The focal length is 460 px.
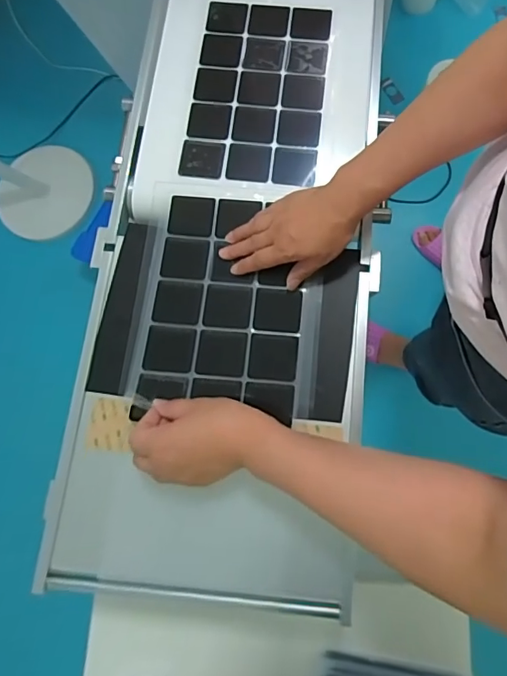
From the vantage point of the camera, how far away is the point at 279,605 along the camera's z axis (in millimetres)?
569

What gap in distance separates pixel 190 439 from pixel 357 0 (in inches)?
26.59

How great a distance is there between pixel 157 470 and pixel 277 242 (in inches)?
9.53

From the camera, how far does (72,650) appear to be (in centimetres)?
178.3

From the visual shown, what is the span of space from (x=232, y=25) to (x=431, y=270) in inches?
35.69

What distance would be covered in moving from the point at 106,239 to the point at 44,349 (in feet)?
5.04

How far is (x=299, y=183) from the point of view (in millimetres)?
551

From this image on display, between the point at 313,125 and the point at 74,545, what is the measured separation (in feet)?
1.75

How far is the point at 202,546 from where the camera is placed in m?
0.59

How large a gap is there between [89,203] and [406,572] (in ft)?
4.51

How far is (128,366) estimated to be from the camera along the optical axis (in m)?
0.57

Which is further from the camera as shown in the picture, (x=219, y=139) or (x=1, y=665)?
(x=1, y=665)

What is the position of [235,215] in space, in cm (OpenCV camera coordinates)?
(-2.1, -16.0, 56.1)

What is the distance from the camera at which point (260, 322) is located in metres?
0.56

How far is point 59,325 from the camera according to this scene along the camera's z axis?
200.6cm

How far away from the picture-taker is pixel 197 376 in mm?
563

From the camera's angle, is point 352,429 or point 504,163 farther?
point 352,429

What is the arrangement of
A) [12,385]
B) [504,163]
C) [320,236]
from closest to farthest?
[504,163] < [320,236] < [12,385]

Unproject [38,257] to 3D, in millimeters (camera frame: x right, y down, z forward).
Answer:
(-809, -357, 1891)

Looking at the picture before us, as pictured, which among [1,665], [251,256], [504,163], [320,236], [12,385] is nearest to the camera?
[504,163]

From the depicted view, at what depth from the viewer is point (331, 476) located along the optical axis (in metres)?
0.41

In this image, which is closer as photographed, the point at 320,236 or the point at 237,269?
the point at 320,236

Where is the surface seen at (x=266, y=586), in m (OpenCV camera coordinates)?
(0.022, 0.232, 0.572)
